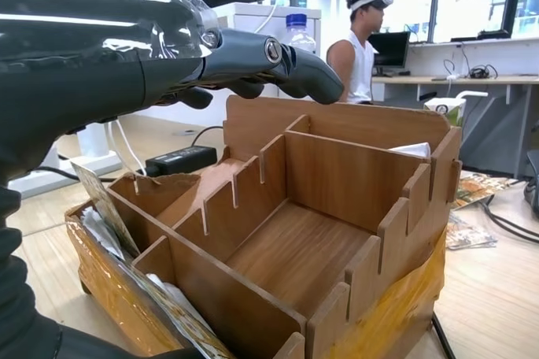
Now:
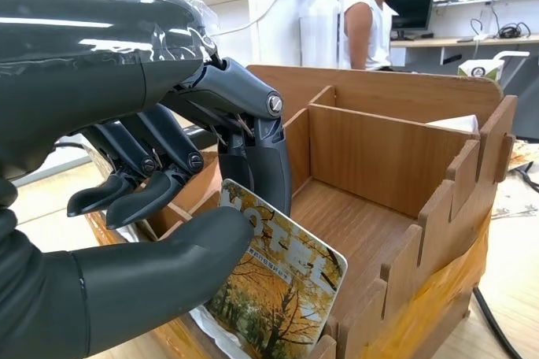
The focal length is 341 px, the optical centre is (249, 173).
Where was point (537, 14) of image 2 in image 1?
[503, 58]
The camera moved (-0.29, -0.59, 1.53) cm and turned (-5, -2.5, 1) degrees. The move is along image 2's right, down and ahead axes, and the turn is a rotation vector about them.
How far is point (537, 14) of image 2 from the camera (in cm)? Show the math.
In image 1: (503, 58)
Lens distortion: small
Corrected for the turn = (503, 58) rotated by (5, 2.5, -1) degrees = (534, 14)
Shift in x = 534 − 537 = -3 px, too small to triangulate
Depth by eye ≈ 163.5 cm
